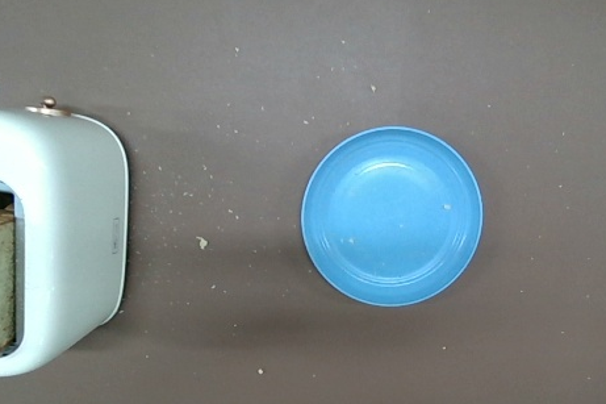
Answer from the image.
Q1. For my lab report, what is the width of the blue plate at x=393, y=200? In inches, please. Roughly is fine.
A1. 8 inches.

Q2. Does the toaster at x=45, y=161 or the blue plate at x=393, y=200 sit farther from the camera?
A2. The blue plate.

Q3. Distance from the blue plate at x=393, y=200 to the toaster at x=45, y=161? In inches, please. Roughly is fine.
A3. 13 inches.

